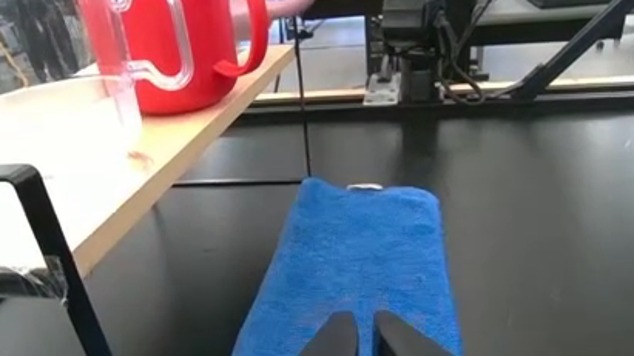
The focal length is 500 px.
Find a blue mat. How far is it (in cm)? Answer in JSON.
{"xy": [354, 278], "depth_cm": 38.6}
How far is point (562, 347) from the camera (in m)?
0.308
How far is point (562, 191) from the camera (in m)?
0.480
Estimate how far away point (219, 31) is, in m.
0.297
